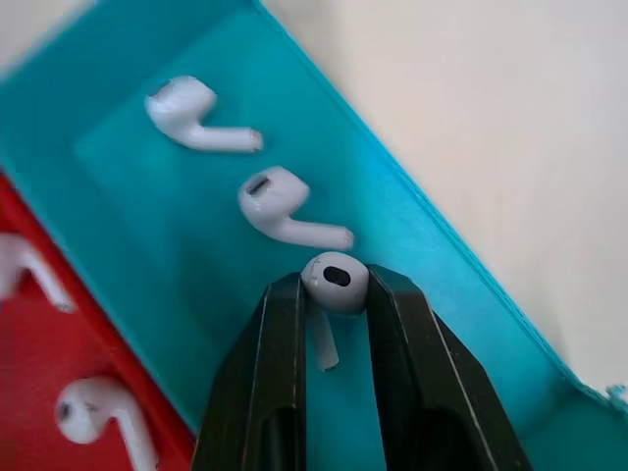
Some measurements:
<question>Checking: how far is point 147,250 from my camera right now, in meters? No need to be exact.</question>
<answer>About 0.12m.</answer>
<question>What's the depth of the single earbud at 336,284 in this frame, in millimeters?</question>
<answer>About 89mm.</answer>
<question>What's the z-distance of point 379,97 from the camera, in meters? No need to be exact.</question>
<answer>About 0.12m.</answer>
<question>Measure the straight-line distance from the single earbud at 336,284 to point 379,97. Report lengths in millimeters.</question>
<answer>About 67mm.</answer>
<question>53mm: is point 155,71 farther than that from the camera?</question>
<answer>Yes.</answer>
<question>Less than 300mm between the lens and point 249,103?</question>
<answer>Yes.</answer>
